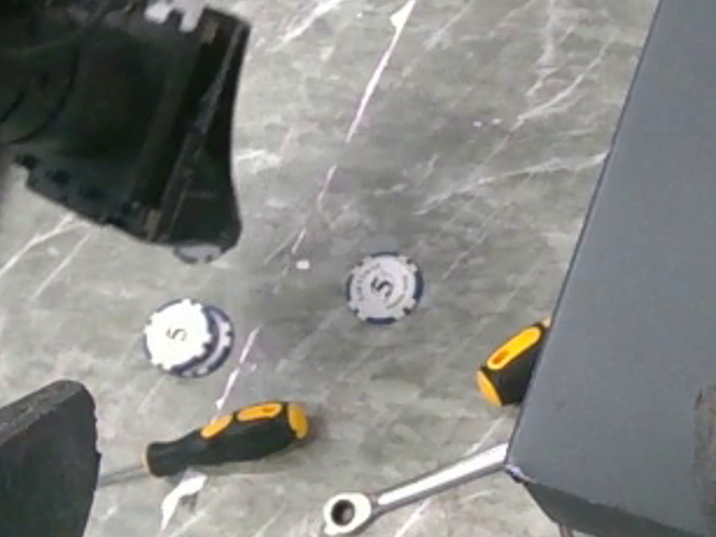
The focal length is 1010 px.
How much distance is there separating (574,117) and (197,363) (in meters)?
0.24

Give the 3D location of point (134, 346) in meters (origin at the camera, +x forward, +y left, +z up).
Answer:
(0.563, 0.121, -0.043)

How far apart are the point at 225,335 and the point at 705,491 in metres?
0.42

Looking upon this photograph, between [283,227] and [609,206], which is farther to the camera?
[283,227]

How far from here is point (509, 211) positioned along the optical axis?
525mm

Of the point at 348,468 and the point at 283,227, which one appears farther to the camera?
the point at 283,227

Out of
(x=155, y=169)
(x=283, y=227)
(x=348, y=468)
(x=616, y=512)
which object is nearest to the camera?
(x=616, y=512)

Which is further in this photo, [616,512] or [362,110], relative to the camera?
[362,110]

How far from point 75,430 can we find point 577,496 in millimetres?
75

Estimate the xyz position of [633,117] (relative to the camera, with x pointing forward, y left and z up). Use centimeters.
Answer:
(17.5, -4.9, 2.6)

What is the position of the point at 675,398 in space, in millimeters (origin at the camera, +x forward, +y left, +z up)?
(155, -50, -20)

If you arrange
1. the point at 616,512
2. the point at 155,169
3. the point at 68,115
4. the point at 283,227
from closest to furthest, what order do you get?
the point at 616,512 → the point at 68,115 → the point at 155,169 → the point at 283,227

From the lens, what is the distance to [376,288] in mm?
529

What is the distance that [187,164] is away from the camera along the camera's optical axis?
425 millimetres

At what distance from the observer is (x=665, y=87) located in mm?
176

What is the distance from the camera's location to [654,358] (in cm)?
15.8

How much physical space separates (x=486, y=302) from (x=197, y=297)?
0.531 feet

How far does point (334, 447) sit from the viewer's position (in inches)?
19.80

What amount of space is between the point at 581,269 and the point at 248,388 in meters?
0.38

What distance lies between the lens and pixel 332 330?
1.735ft

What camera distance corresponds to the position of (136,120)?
405mm

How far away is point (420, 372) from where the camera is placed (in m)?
0.51

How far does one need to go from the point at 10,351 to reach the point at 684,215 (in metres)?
0.49
